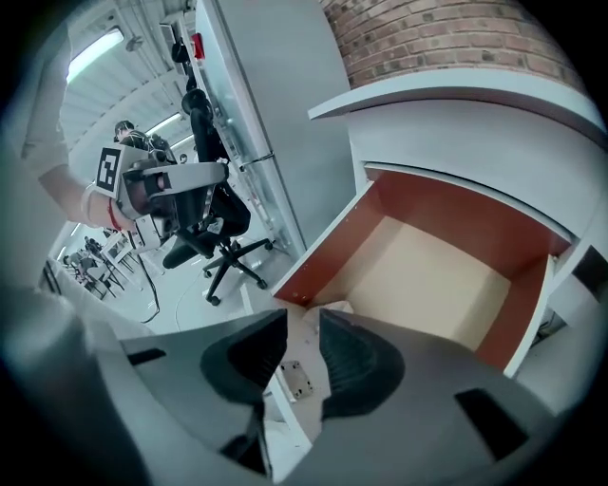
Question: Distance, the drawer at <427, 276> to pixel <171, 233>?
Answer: approximately 41.4 cm

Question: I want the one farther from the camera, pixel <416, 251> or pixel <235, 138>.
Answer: pixel <235, 138>

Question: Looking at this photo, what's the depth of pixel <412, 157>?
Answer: approximately 13.0 cm

